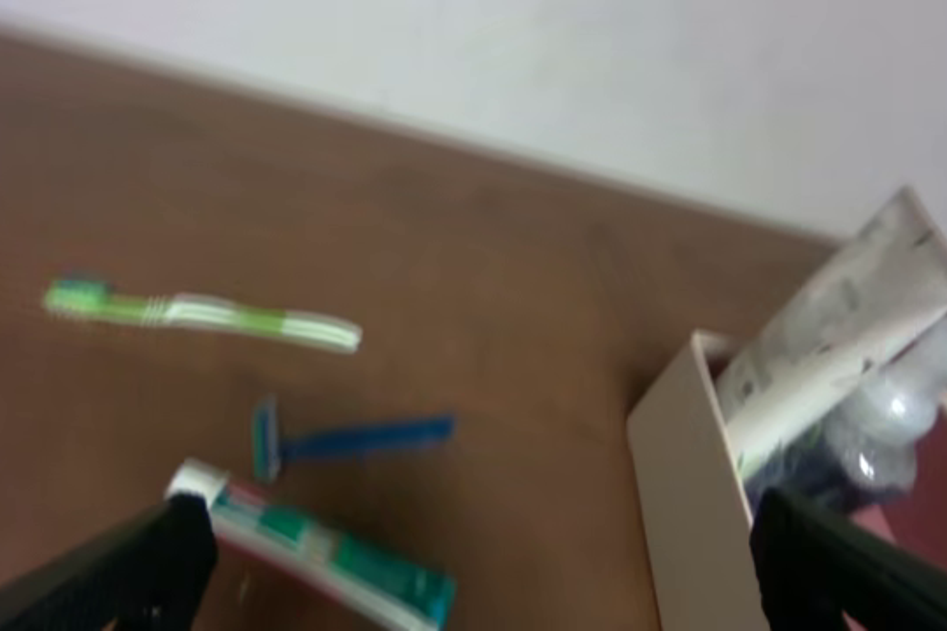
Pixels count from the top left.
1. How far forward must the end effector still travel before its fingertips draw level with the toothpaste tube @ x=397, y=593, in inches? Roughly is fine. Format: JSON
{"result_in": 5}
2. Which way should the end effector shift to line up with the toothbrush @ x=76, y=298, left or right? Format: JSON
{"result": "left"}
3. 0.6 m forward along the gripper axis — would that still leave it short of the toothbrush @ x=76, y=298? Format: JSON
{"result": false}
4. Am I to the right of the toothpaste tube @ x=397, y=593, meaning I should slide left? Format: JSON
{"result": true}
